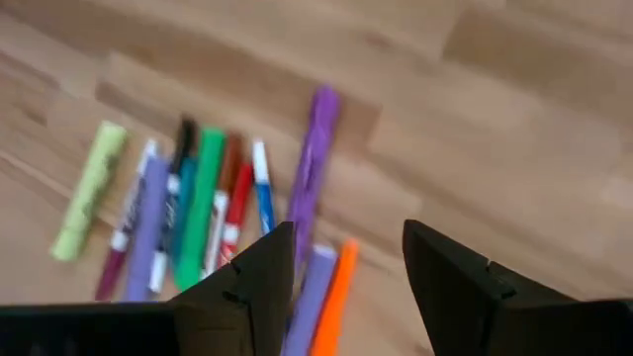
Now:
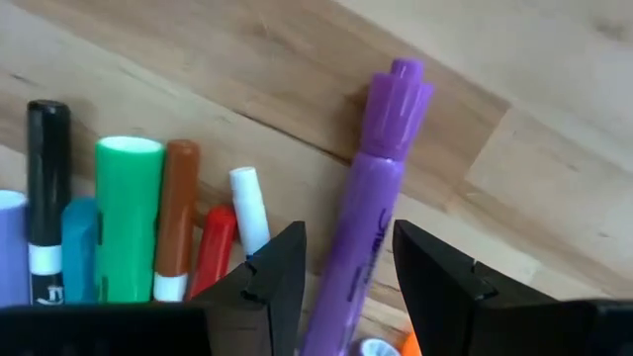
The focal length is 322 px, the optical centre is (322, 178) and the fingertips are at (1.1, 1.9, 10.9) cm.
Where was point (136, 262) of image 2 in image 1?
[207, 187]
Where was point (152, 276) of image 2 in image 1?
[213, 192]
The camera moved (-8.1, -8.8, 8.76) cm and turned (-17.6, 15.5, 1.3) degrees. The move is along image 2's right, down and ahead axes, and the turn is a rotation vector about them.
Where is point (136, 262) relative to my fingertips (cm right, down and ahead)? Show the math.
Match in image 1: (207, 187)
Lens distortion: small
Corrected for the turn = (207, 187) rotated by (17.6, -15.5, -1.3) degrees = (86, 83)
Parallax in y = 83 - 262 = -179 px
Pixels from centre = 83 - 178 = -95 px
Depth = (focal length · move down - pixels from centre · move ahead) / parallax = (322 · (-8.8) - (-95) · 8.76) / (-179) = (-2833.6 - (-832.2)) / (-179) = -2001.4 / (-179) = 11.2 cm
Right of the camera = (x - centre x) · depth / focal length = (136 - 322) · 11.2 / 322 = -6.5 cm
Down from the camera = (y - centre y) · depth / focal length = (262 - 178) · 11.2 / 322 = 2.9 cm
Offset = (right, down, depth) - fingertips = (-6.5, 2.9, 11.2) - (1.1, 1.9, 10.9) = (-7.6, 1.0, 0.3) cm
Is that point where the fingertips would close? no
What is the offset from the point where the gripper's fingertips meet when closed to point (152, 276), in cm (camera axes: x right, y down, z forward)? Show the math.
Match in image 1: (213, 192)
Lens distortion: small
Corrected for the turn = (213, 192) rotated by (17.6, -15.5, -1.3) degrees = (95, 89)
Parallax in y = 89 - 276 = -187 px
Pixels from centre = 89 - 178 = -89 px
Depth = (focal length · move down - pixels from centre · move ahead) / parallax = (322 · (-8.8) - (-89) · 8.76) / (-187) = (-2833.6 - (-779.64)) / (-187) = -2053.96 / (-187) = 11.0 cm
Right of the camera = (x - centre x) · depth / focal length = (152 - 322) · 11.0 / 322 = -5.8 cm
Down from the camera = (y - centre y) · depth / focal length = (276 - 178) · 11.0 / 322 = 3.3 cm
Offset = (right, down, depth) - fingertips = (-5.8, 3.3, 11.0) - (1.1, 1.9, 10.9) = (-6.9, 1.4, 0.1) cm
Is that point where the fingertips would close? no
